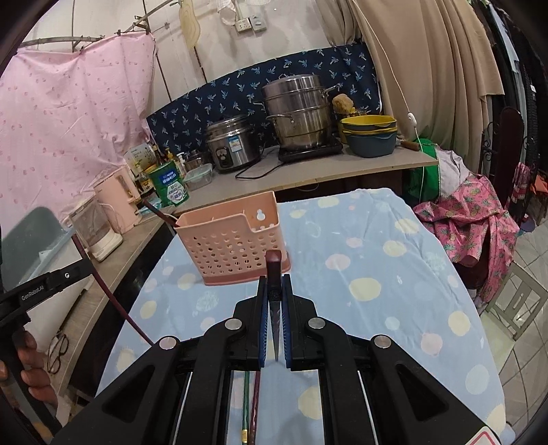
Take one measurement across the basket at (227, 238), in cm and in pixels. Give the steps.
Real size ≈ 15.9 cm
Edges: (222, 202), (242, 282)
Size in pixels = √((242 - 222)² + (282 - 202)²) = 82 px
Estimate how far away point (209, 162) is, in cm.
114.4
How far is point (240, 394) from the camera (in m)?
0.225
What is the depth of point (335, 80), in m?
0.928
